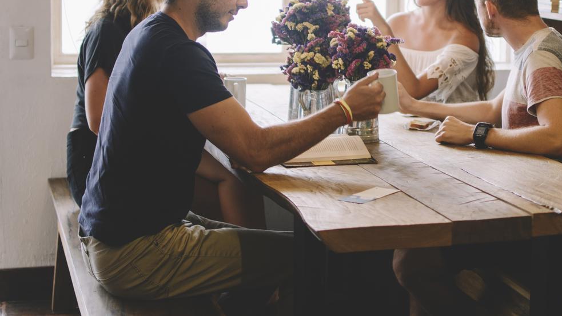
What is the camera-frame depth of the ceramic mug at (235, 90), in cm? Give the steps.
Edges: (243, 77), (243, 107)
Actual span across the line of sight ≈ 10.9 cm
Apparent span = 107 − 77 = 30 px
Focal length ≈ 790 px
Distance from the camera = focal length × actual span ÷ apparent span = 790 × 10.9 ÷ 30 = 287.0 cm
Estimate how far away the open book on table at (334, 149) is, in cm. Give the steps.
Edges: (282, 164), (375, 160)
Actual span across the line of sight ≈ 26.7 cm
Apparent span = √((375 − 282)² + (164 − 160)²) = 93 px
Distance from the camera = focal length × actual span ÷ apparent span = 790 × 26.7 ÷ 93 = 226.8 cm
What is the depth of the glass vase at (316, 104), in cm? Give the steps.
Edges: (290, 87), (345, 133)
Actual span across the line of sight ≈ 22.9 cm
Apparent span = √((345 − 290)² + (133 − 87)²) = 72 px
Distance from the camera = focal length × actual span ÷ apparent span = 790 × 22.9 ÷ 72 = 251.3 cm
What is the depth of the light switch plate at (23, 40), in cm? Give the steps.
Edges: (21, 25), (21, 59)
Actual span across the line of sight ≈ 14.4 cm
Apparent span = 59 − 25 = 34 px
Distance from the camera = focal length × actual span ÷ apparent span = 790 × 14.4 ÷ 34 = 334.6 cm
